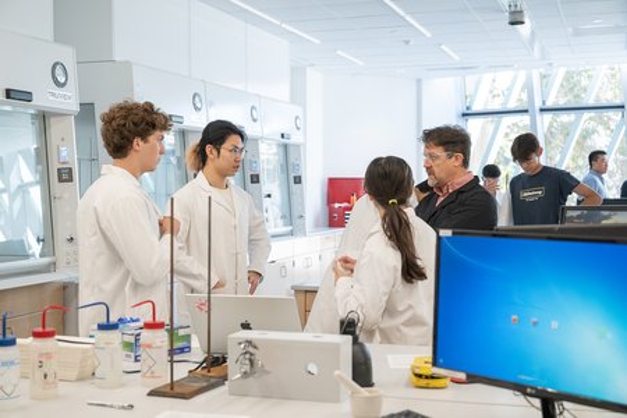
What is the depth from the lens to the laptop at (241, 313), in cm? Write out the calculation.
Edges: (191, 326), (301, 323)
Physical size parallel to the image plane ≈ 32.6 cm
Size in pixels = √((301 − 191)² + (326 − 323)²) = 110 px
Focal length ≈ 780 px
Depth = focal length × physical size / size in pixels = 780 × 32.6 / 110 = 231.2 cm
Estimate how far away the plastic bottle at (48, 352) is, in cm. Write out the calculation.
Edges: (50, 305), (41, 399)
Physical size parallel to the image plane ≈ 23.9 cm
Size in pixels = √((50 − 41)² + (399 − 305)²) = 94 px
Depth = focal length × physical size / size in pixels = 780 × 23.9 / 94 = 198.3 cm
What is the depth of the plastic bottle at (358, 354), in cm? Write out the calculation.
Edges: (347, 313), (367, 387)
Physical size parallel to the image plane ≈ 19.7 cm
Size in pixels = √((367 − 347)² + (387 − 313)²) = 77 px
Depth = focal length × physical size / size in pixels = 780 × 19.7 / 77 = 199.6 cm
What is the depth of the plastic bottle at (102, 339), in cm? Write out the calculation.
Edges: (96, 301), (114, 387)
Physical size parallel to the image plane ≈ 23.5 cm
Size in pixels = √((114 − 96)² + (387 − 301)²) = 88 px
Depth = focal length × physical size / size in pixels = 780 × 23.5 / 88 = 208.3 cm
